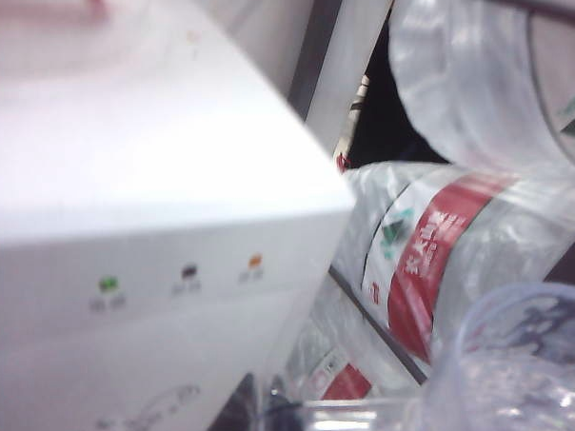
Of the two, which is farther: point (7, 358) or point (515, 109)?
point (515, 109)

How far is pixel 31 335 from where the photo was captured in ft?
0.413

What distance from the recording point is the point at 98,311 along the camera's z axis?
0.132 metres

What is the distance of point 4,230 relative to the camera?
0.106 meters

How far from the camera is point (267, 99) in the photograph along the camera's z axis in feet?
0.644

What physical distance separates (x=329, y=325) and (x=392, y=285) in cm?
11.0

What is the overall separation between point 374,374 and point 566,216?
10.29 inches

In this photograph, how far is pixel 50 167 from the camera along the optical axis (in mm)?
121

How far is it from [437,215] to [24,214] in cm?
36.2

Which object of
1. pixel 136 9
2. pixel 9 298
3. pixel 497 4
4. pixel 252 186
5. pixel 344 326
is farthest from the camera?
pixel 344 326

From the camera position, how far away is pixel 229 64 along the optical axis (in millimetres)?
214

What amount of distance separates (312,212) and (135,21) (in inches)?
4.98

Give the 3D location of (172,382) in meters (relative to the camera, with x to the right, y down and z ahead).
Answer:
(-0.045, 0.066, 0.173)

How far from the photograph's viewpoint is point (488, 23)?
31.1 cm

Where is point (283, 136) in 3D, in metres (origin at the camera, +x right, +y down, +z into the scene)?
(-0.002, -0.032, 0.174)

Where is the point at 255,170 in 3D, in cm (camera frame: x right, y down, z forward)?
(-1.1, -1.6, 15.0)

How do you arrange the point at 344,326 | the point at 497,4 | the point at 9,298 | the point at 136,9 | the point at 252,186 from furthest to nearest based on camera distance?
1. the point at 344,326
2. the point at 497,4
3. the point at 136,9
4. the point at 252,186
5. the point at 9,298

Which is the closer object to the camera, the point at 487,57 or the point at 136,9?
the point at 136,9

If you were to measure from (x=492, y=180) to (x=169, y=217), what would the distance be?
354 mm

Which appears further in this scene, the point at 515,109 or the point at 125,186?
the point at 515,109

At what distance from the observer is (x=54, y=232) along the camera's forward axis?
111 millimetres

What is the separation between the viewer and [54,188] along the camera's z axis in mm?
116

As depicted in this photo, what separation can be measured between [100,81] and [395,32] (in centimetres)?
31.4
